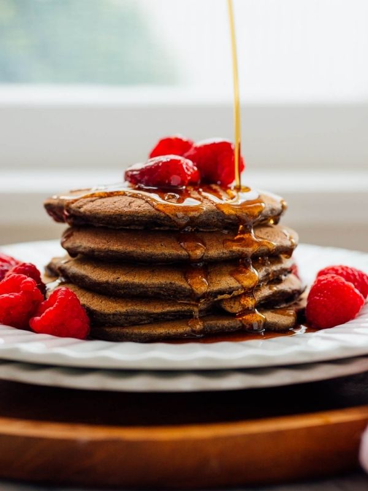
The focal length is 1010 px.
Which is larger in absolute terms, the top pancake near <164, 208> or the raspberry near <164, 172>? The top pancake
Estimate depth: the top pancake near <164, 208>. Approx. 365 millimetres
Calculate the distance from the top pancake near <164, 208> to the raspberry near <164, 172>. Approx. 23 millimetres
